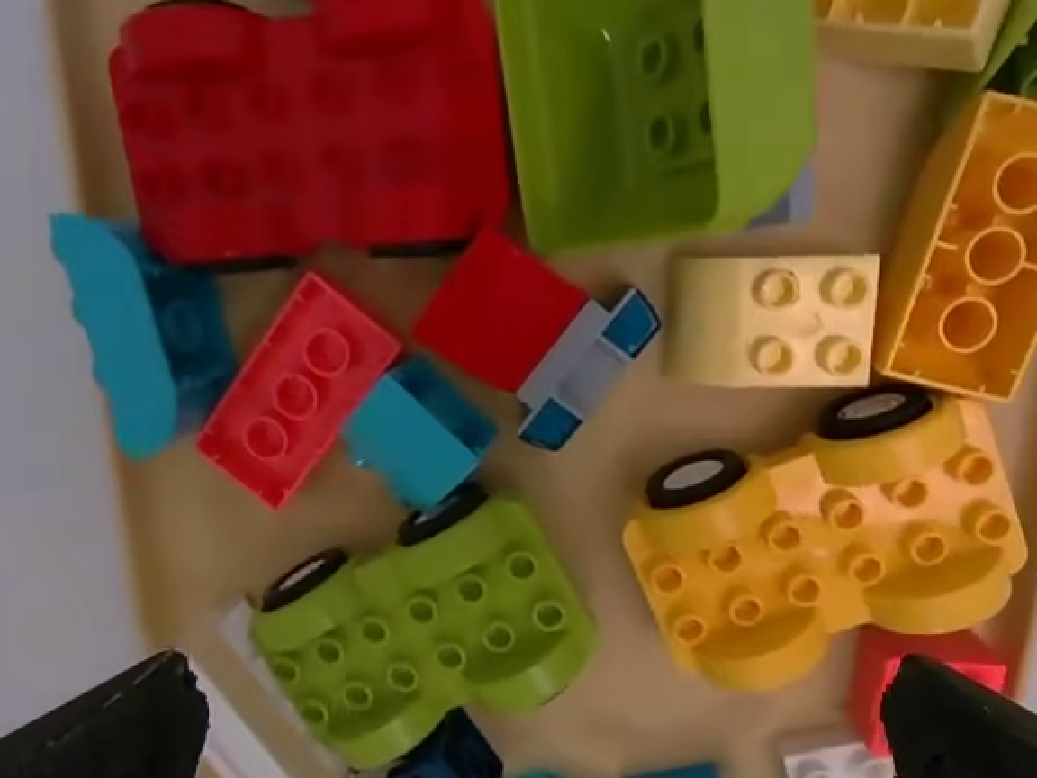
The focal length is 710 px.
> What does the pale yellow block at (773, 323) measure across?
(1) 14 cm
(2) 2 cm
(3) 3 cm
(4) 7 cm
3
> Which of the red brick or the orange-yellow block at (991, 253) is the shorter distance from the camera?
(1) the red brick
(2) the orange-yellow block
2
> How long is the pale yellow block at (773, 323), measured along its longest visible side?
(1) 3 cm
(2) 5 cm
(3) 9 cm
2
